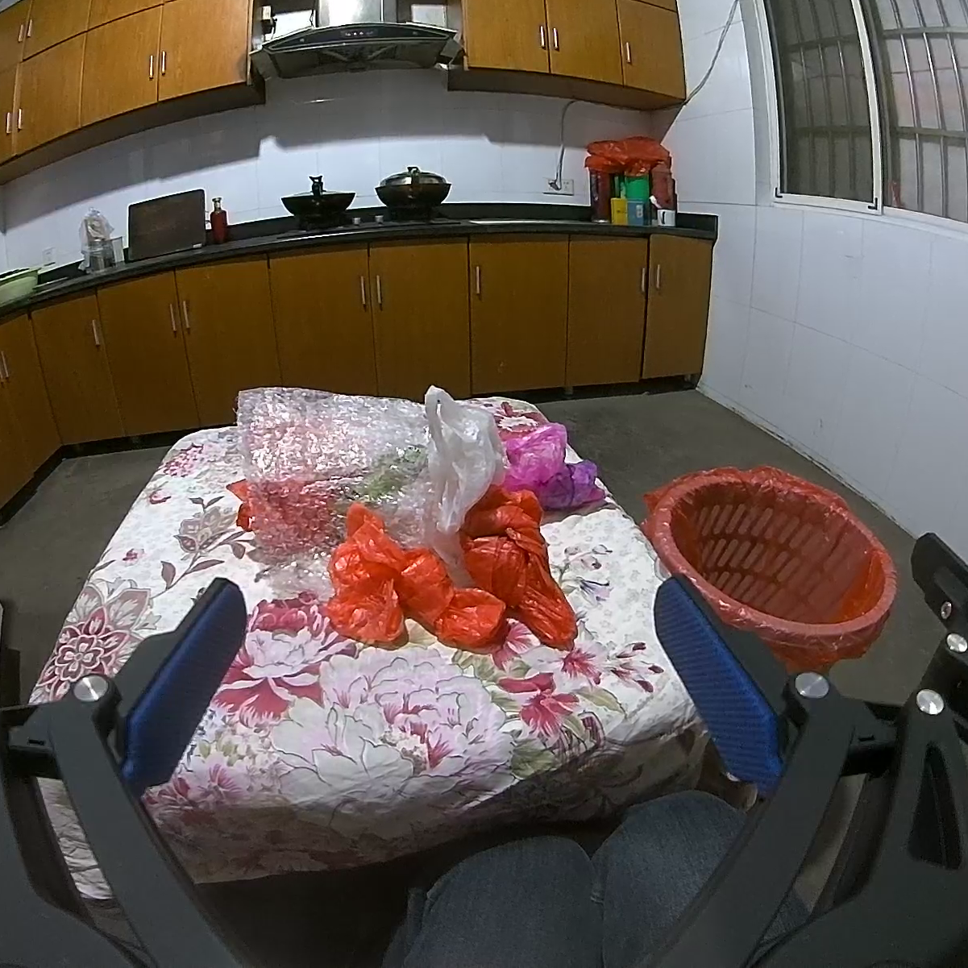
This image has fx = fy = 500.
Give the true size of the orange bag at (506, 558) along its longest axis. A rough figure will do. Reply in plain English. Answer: The overall length of the orange bag at (506, 558) works out to 5 inches.
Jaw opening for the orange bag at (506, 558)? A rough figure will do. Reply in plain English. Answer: Measured across, the orange bag at (506, 558) comes to 2 inches.
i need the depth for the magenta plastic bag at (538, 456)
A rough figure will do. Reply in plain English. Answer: The estimated depth of the magenta plastic bag at (538, 456) from the camera is 18 inches.
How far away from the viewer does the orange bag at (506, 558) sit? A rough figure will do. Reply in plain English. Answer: From the lens, the orange bag at (506, 558) is about 14 inches away.
